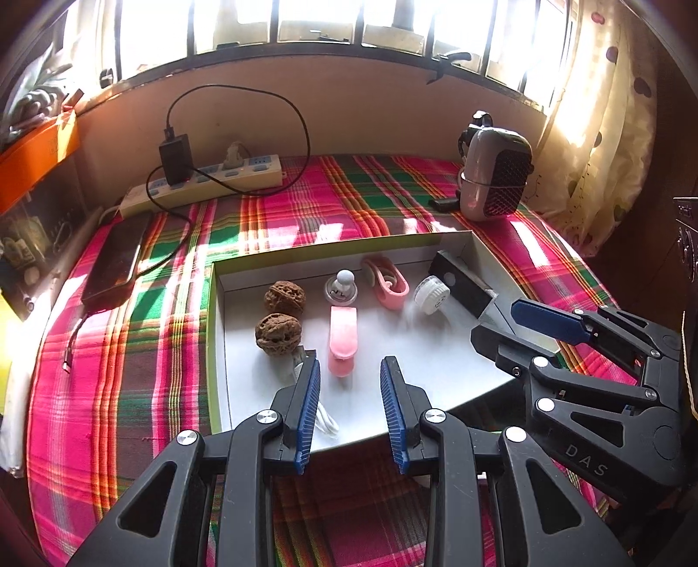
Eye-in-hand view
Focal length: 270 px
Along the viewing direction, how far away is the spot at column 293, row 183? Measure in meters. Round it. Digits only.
0.34
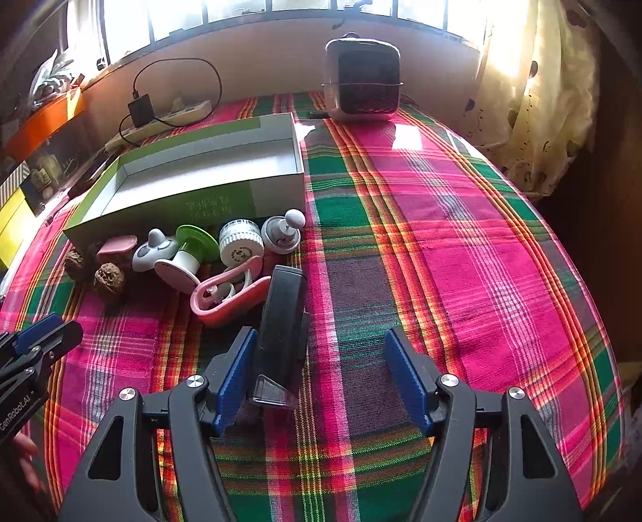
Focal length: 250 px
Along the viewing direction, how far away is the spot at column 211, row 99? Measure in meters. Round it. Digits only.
0.43
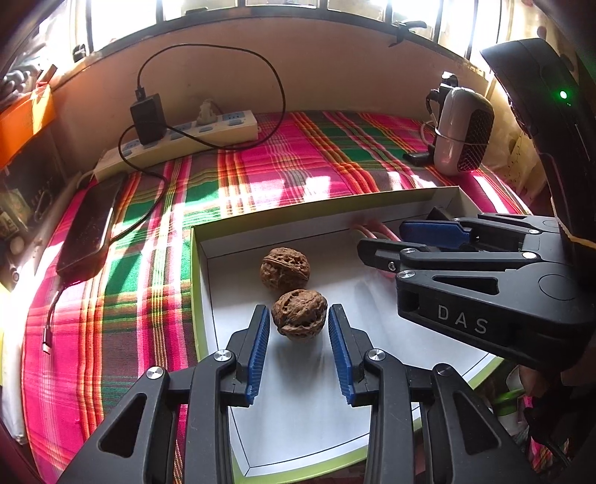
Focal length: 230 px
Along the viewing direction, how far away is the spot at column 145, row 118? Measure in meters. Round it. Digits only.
0.22
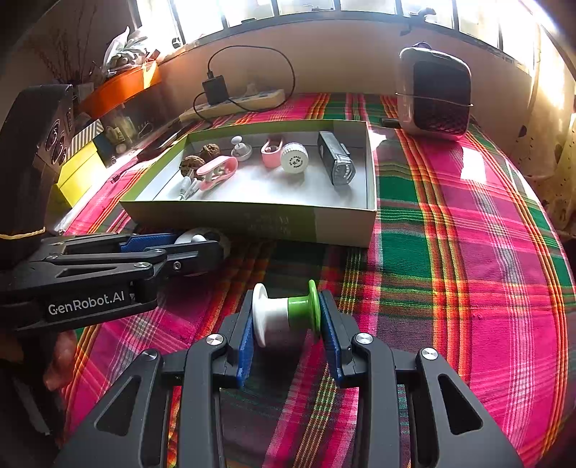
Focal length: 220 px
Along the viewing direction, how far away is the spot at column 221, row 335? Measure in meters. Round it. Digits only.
0.08
